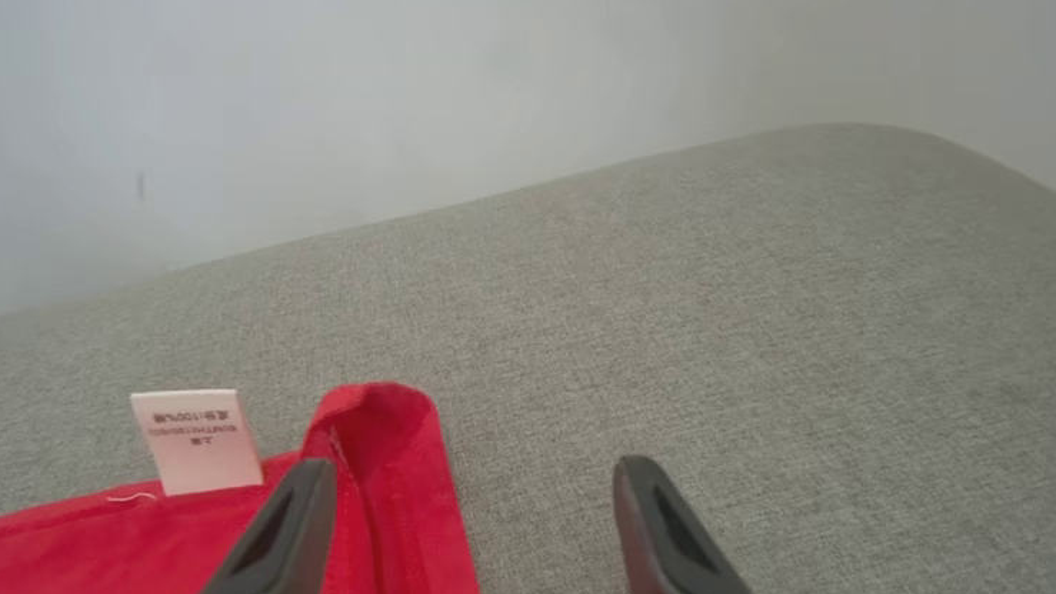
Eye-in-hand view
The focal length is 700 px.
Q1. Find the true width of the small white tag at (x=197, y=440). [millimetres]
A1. 26 millimetres.

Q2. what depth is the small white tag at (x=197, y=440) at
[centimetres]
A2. 17.2 centimetres.

